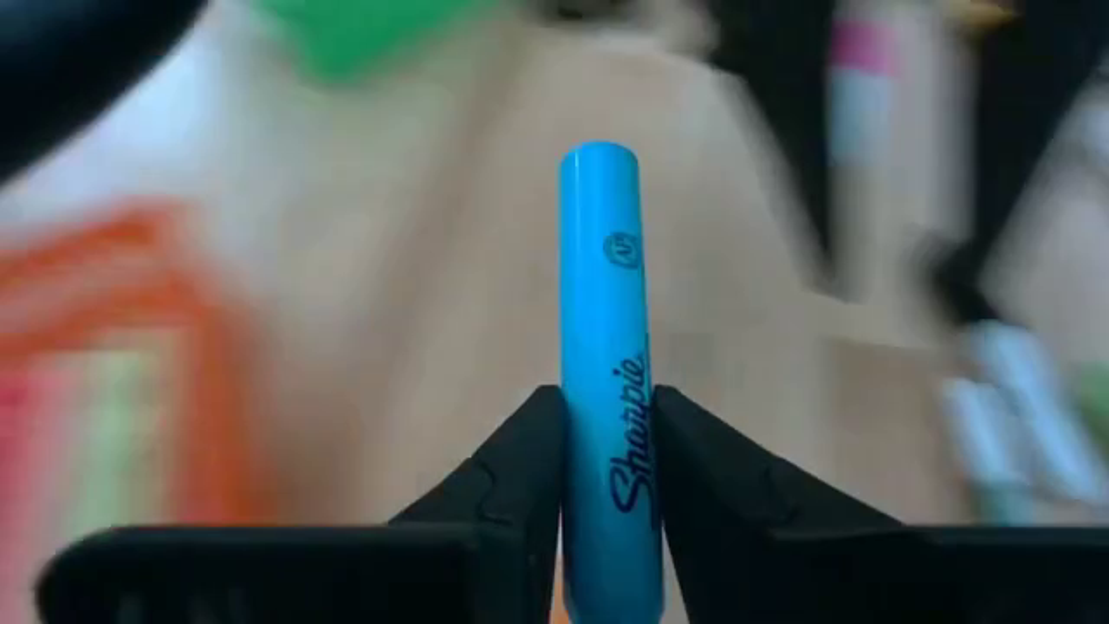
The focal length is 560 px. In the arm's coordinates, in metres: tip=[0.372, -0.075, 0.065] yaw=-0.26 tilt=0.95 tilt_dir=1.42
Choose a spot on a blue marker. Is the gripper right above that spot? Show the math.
Blue marker: pixel (610, 513)
Where the gripper would land: (610, 415)
Gap right in the picture ≈ 0.001 m
Gap up in the picture ≈ -0.022 m
Picture right, in the arm's axes = (cos(yaw), sin(yaw)) = (cos(-0.26), sin(-0.26)) = (0.966, -0.257)
Picture up, in the arm's axes = (-sin(yaw), cos(yaw)) = (0.257, 0.966)
Move = gap right × picture right + gap up × picture up = 0.001 × (0.966, -0.257) + (-0.022) × (0.257, 0.966) = (-0.005, -0.022) m
Target = tip + move = (0.372, -0.075) + (-0.005, -0.022) = (0.367, -0.097) m
Length of the move = √((-0.005)² + (-0.022)²) = 0.023 m
Lined up (within 0.02 m)? 0.023 ≥ 0.02, so no
